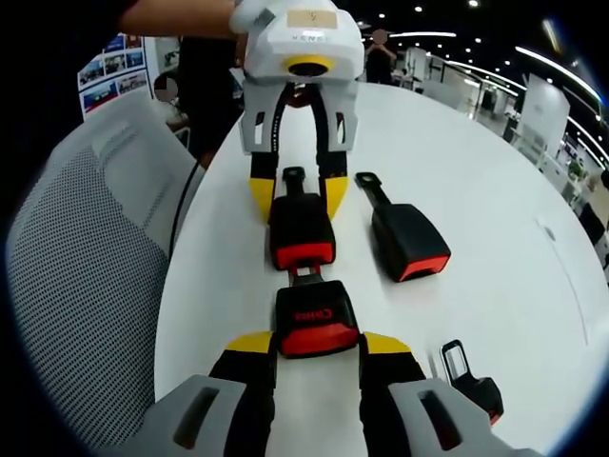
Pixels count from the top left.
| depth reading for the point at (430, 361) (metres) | 0.108 |
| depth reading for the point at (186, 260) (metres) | 0.173 |
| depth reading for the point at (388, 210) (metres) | 0.171 |
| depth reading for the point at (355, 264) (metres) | 0.167 |
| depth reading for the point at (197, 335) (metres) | 0.126 |
